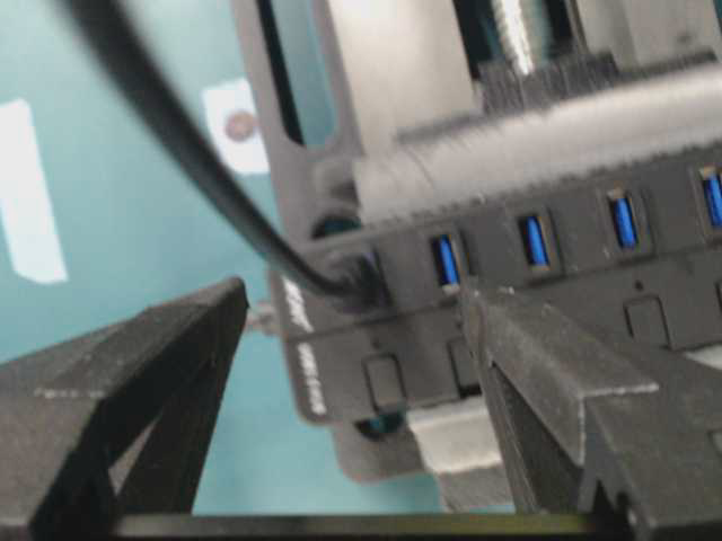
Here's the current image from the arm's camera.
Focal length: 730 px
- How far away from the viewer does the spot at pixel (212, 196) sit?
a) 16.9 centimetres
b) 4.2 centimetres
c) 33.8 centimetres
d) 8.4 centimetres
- d
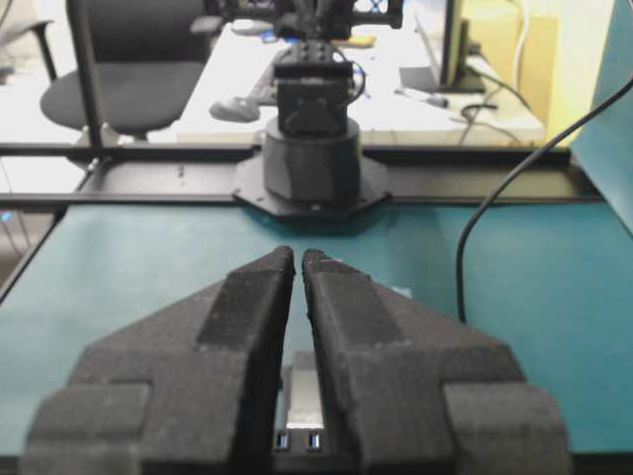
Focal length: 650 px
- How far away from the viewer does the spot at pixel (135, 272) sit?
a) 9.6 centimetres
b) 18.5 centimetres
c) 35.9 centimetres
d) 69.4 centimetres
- d
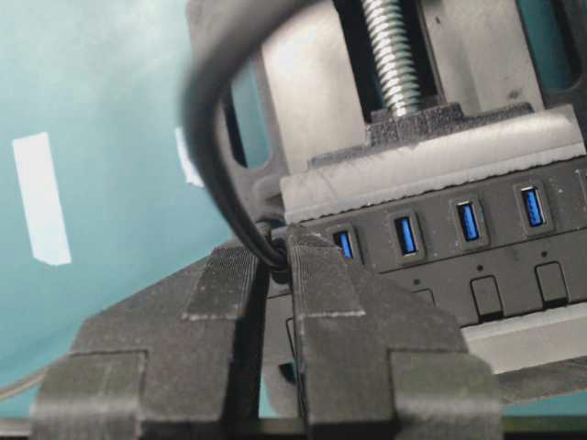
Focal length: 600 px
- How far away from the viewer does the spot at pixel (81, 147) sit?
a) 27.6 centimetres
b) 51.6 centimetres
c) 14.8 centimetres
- a
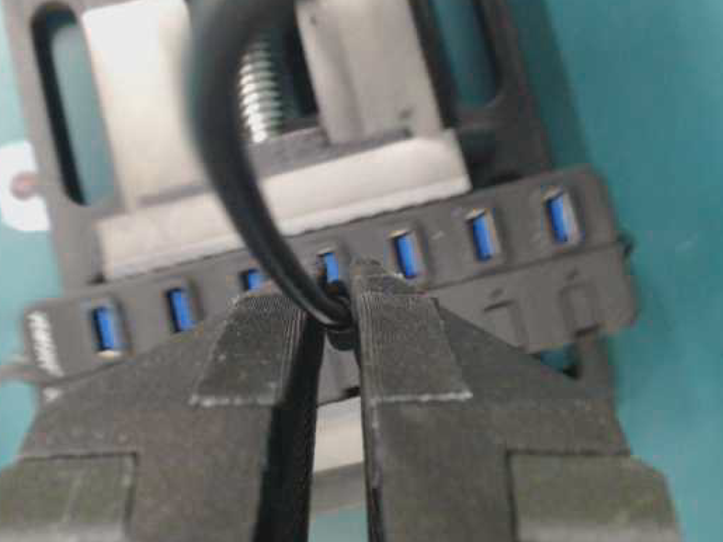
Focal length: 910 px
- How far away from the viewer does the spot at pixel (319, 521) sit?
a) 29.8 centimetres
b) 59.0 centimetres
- a
